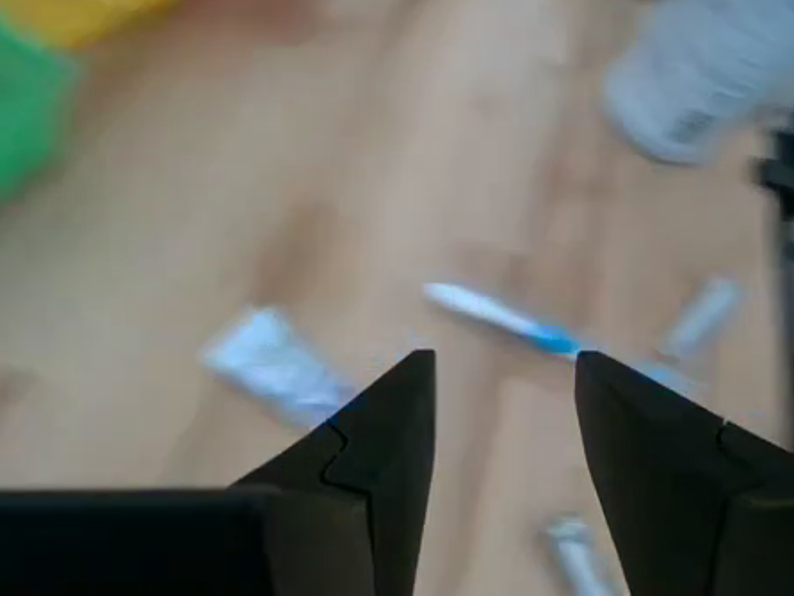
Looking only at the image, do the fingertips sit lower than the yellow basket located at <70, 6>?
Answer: yes
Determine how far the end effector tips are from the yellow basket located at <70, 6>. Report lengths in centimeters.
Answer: 31.5 centimeters
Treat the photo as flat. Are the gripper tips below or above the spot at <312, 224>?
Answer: below
